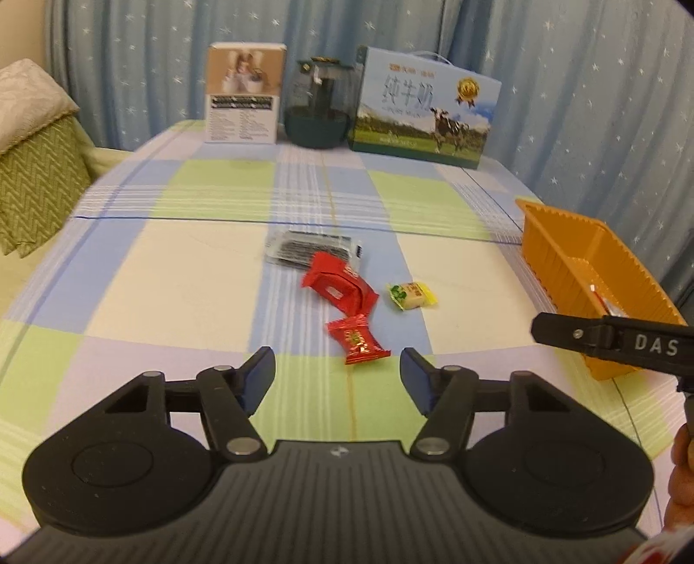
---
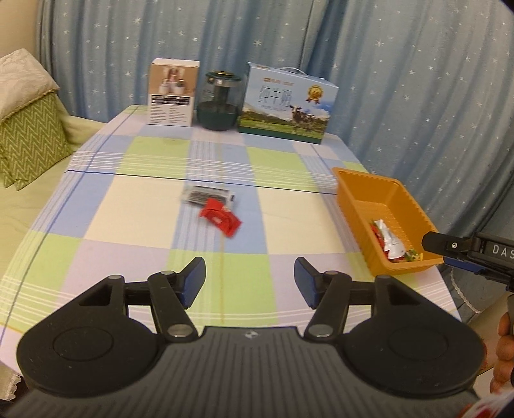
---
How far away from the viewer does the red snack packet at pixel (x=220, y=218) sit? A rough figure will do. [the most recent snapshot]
38 centimetres

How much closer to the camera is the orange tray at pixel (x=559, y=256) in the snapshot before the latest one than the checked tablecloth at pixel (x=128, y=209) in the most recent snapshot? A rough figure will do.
9 centimetres

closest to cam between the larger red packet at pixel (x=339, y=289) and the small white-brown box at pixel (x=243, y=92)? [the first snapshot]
the larger red packet

